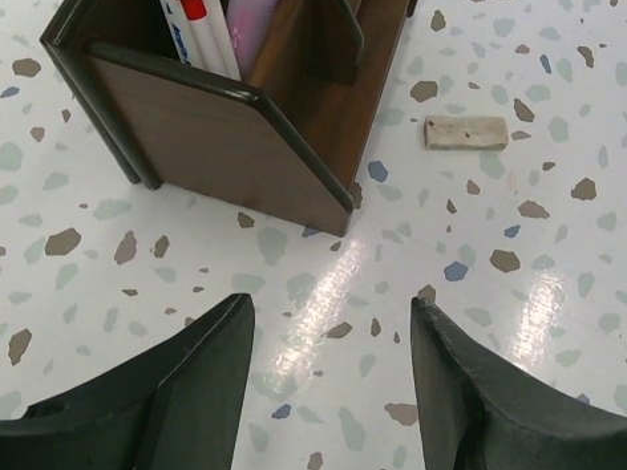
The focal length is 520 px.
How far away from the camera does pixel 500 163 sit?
0.337 metres

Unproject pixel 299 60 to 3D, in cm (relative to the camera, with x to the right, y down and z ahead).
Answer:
(-0.7, -8.9, 26.2)

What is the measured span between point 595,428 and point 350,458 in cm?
24.6

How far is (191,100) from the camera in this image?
0.212 m

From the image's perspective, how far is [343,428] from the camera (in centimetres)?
28.9

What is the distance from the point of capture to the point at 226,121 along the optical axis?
0.719ft

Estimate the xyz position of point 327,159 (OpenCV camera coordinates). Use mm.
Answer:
(8, -42, 289)

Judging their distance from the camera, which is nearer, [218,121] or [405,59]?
[218,121]

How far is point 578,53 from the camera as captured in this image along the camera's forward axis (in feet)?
1.192

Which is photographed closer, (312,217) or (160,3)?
(160,3)

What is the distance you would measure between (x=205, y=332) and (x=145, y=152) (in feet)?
0.642

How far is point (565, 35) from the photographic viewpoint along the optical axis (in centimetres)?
36.8

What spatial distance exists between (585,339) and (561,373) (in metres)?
0.027

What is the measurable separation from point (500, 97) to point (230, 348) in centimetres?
30.2

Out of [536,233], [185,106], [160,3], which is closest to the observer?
[185,106]

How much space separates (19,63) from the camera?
36.2cm

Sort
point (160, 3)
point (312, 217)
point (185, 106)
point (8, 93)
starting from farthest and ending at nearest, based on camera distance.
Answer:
1. point (8, 93)
2. point (312, 217)
3. point (160, 3)
4. point (185, 106)

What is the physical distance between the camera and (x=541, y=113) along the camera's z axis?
0.348 meters

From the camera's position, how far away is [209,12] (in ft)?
0.736

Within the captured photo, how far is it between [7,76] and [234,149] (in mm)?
213

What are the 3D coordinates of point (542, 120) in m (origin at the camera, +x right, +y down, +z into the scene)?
(0.160, -0.080, 0.347)

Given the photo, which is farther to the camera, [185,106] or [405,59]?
[405,59]

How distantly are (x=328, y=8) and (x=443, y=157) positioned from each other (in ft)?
0.440
